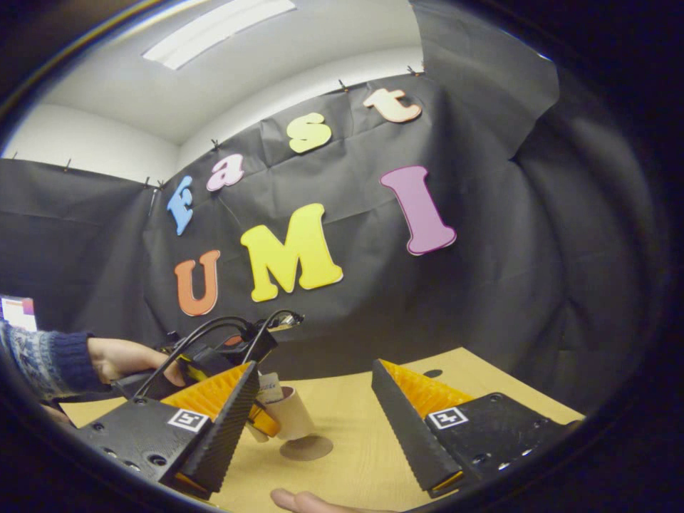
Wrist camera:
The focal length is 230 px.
### Tell me the distance from the viewpoint to the point at (455, 209). (in cm)
Estimated at 56.6cm.

### Tell me the distance from the viewpoint to the point at (299, 330). (in cm)
Estimated at 66.5cm.

### Tell me the distance from the viewpoint to the point at (247, 128). (in cm)
Estimated at 98.9cm.

### Tell me the distance from the viewpoint to the point at (409, 225). (in cm)
Estimated at 59.8cm.

### Tell me the distance from the viewpoint to the point at (286, 141). (in cm)
Estimated at 87.8cm.

### Tell me the distance from the viewpoint to the point at (214, 246). (in cm)
Estimated at 86.8cm.

